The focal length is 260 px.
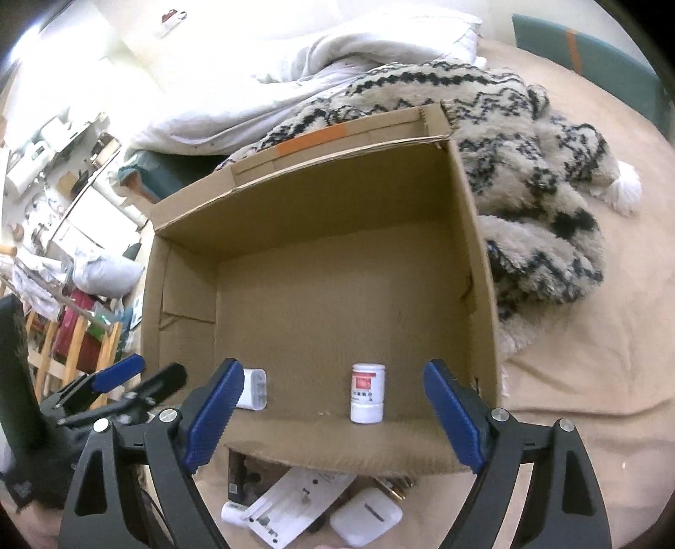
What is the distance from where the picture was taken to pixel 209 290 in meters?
0.292

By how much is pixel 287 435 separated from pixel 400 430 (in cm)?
8.3

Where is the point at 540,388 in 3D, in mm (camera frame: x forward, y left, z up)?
(154, -169, -79)

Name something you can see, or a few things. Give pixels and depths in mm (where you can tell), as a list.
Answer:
- red label (363, 381): 193 mm
- patterned fleece blanket (536, 178): 157 mm
- open cardboard box (477, 237): 114 mm
- white wall charger (252, 394): 229 mm
- white earbud case (366, 520)
- white remote (291, 507): 151 mm

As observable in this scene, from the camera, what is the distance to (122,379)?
0.162 metres

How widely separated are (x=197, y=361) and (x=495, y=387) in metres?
0.285

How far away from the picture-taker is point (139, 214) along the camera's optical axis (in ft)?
7.001

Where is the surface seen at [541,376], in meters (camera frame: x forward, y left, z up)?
(0.158, -0.172, -0.070)

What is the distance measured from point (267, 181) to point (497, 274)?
189 millimetres

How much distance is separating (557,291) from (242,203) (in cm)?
25.8

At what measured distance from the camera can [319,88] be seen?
433 mm

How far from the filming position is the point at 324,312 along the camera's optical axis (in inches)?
9.64

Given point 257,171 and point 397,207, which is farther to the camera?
point 257,171

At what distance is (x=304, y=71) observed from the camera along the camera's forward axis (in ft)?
1.540

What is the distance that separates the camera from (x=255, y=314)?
0.898ft

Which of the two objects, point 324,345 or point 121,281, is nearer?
point 324,345

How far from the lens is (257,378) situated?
24.0 centimetres
